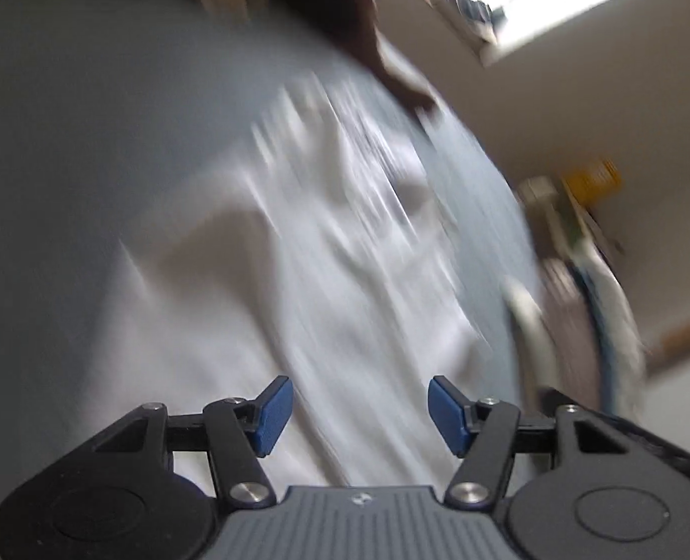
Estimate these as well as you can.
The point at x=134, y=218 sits 21 cm from the camera.
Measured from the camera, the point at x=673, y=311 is 126 cm away.
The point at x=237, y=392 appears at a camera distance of 22 cm.
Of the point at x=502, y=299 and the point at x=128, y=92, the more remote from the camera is the point at x=502, y=299.
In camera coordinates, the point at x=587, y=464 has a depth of 6 cm.
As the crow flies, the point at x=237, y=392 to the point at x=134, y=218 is 13 cm.
